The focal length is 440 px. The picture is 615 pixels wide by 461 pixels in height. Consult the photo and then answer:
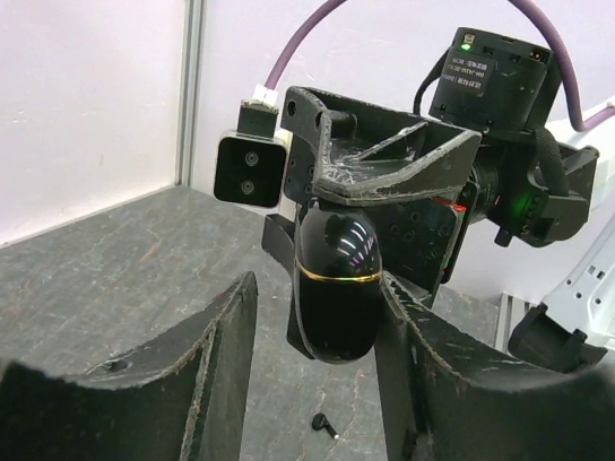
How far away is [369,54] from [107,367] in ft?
2.57

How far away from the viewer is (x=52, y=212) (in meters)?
0.76

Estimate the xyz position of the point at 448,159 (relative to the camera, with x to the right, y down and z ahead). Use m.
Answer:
(0.051, -0.026, 0.158)

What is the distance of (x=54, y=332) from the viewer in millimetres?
533

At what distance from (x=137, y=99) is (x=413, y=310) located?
855 millimetres

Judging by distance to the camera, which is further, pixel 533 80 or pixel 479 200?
pixel 479 200

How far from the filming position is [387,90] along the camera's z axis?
2.549ft

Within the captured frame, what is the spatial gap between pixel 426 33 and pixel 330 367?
549 millimetres

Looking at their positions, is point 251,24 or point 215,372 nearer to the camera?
point 215,372

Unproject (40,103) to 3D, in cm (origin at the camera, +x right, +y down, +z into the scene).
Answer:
(-40.8, -19.4, 67.9)

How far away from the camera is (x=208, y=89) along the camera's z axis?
3.067 feet

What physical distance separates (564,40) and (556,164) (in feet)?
1.66

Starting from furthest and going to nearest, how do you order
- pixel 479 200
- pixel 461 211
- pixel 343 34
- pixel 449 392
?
pixel 343 34, pixel 479 200, pixel 461 211, pixel 449 392

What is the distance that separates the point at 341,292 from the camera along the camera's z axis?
124mm

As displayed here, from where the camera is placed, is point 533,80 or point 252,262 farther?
point 252,262

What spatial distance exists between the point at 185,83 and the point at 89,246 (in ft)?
1.36

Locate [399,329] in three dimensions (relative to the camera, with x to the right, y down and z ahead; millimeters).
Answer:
(21, 23, 101)

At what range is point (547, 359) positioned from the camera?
1.501 feet

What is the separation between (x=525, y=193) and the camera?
10.76 inches

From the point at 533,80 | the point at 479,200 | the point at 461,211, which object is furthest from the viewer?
the point at 479,200

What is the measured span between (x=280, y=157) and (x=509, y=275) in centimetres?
67.1

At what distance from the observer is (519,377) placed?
2.61 inches

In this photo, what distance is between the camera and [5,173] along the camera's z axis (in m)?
0.67
